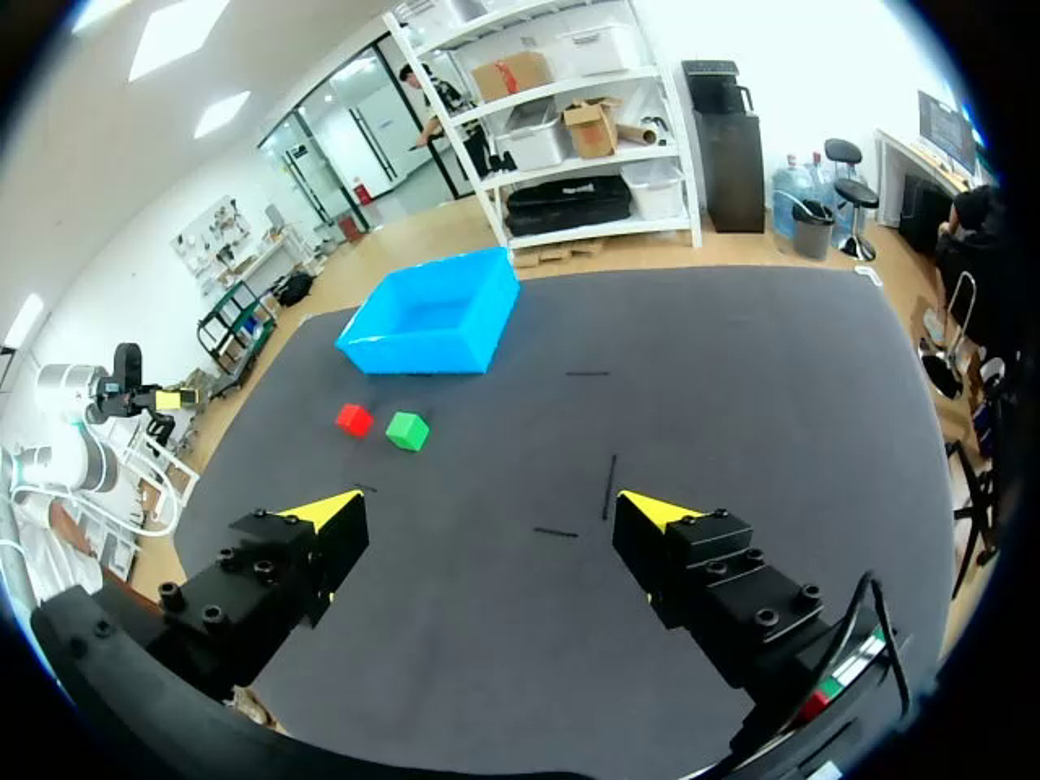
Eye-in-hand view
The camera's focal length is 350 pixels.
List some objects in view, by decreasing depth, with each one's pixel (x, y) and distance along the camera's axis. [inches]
1. black bag: [293, 288]; 134.0 in
2. black bag: [548, 207]; 69.2 in
3. white metal shelf: [634, 225]; 63.1 in
4. clear plastic storage box: [655, 186]; 55.0 in
5. white metal shelf: [628, 151]; 49.8 in
6. cardboard box: [590, 122]; 46.3 in
7. black cabinet: [730, 143]; 43.7 in
8. blue plastic bin: [447, 316]; 20.4 in
9. red cube: [353, 420]; 15.9 in
10. green cube: [408, 431]; 13.8 in

